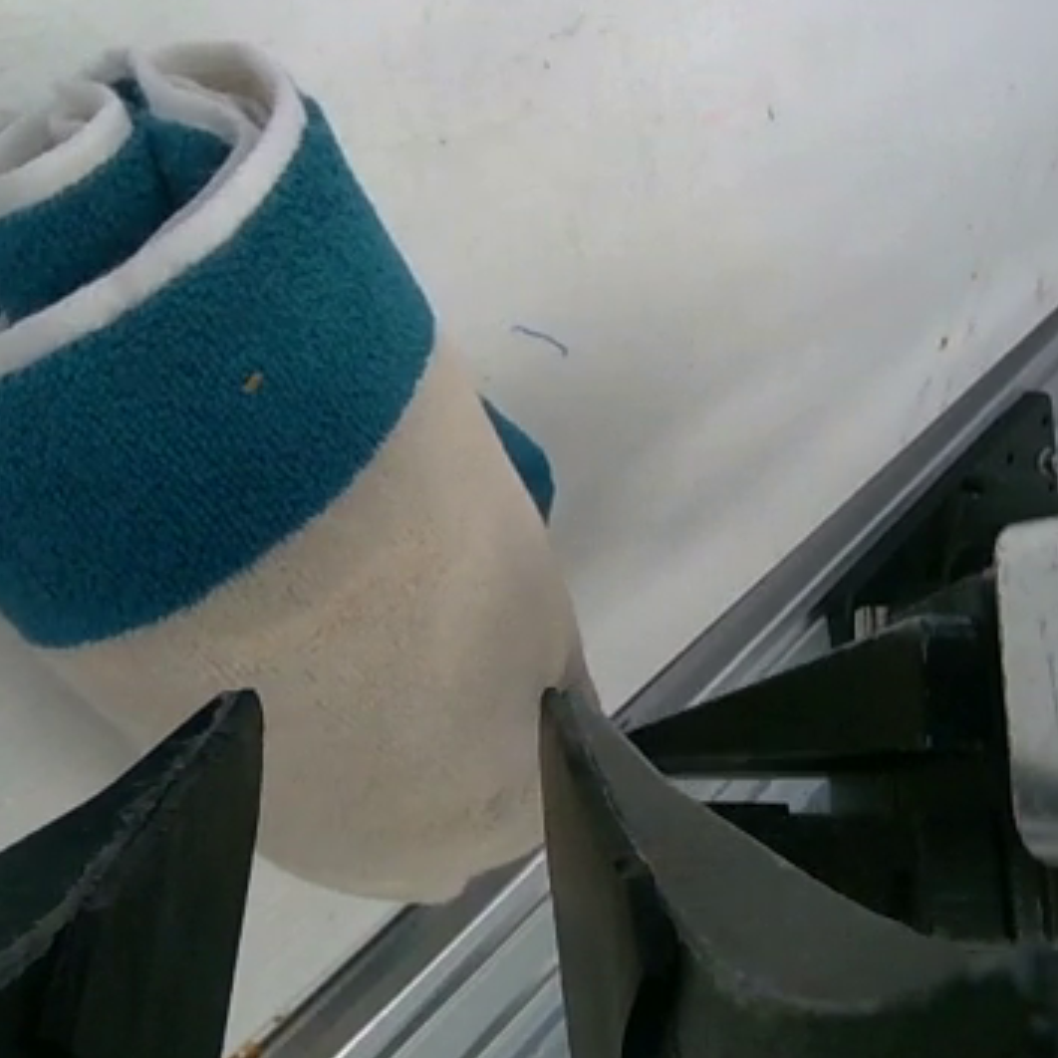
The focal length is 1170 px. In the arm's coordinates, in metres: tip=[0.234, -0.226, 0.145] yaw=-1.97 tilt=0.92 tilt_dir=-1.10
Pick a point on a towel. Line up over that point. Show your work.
Towel: pixel (165, 398)
Where the gripper would land: (203, 610)
Error right in the image ≈ -0.008 m
Error up in the image ≈ 0.035 m
Image right, in the arm's axes = (cos(yaw), sin(yaw)) = (cos(-1.97), sin(-1.97)) = (-0.389, -0.921)
Image up, in the arm's axes = (-sin(yaw), cos(yaw)) = (0.921, -0.389)
Move = error right * image right + error up * image up = -0.008 * (-0.389, -0.921) + 0.035 * (0.921, -0.389) = (0.035, -0.006) m
Goal = tip + move = (0.234, -0.226) + (0.035, -0.006) = (0.269, -0.232) m
Distance to move = sqrt(0.035^2 + (-0.006)^2) = 0.036 m
Lined up to begin with (within 0.02 m)? 0.036 >= 0.02, so no
